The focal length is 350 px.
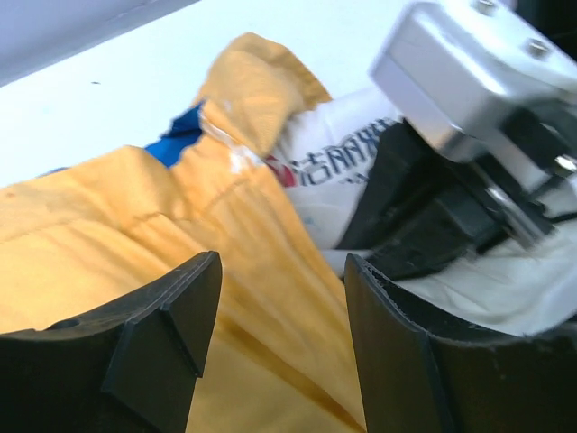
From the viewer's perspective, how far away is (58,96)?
0.536 m

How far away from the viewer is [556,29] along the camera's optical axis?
146 mm

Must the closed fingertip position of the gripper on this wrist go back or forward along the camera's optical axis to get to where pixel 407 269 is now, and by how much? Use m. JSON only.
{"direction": "forward", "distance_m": 0.037}

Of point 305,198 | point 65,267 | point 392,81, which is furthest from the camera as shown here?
point 305,198

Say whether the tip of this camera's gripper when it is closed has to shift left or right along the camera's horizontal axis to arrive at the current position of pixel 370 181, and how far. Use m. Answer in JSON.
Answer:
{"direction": "right", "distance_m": 0.045}

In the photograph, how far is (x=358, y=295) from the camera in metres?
0.117

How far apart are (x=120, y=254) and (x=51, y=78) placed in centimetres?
54.7

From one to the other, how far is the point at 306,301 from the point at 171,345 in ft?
0.303

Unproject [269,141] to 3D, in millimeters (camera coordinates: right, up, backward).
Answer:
(-13, 46, -204)

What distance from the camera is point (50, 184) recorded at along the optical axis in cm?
18.3

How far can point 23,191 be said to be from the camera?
0.177 m

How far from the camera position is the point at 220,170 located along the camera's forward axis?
0.635ft

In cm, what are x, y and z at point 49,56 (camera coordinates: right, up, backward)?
(-39.4, 26.5, -56.4)

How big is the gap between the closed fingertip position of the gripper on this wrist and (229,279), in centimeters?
3.5

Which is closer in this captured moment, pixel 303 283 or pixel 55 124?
pixel 303 283

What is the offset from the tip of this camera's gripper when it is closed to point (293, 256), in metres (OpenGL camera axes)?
(0.005, -0.002, -0.029)

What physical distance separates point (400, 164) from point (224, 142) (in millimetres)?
97

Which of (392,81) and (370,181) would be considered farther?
(370,181)

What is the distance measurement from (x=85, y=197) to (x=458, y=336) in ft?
0.604

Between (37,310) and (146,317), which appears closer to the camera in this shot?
(146,317)

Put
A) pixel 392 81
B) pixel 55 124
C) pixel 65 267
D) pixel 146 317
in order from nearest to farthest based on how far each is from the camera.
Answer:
pixel 146 317 → pixel 392 81 → pixel 65 267 → pixel 55 124

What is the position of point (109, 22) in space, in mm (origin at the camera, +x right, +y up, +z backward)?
(-308, 334, -588)

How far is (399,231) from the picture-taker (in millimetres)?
178

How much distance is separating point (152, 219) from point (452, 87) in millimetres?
143

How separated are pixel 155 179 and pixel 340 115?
0.139 meters

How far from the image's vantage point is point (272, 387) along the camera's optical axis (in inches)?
6.19

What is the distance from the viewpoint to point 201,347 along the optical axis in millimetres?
120
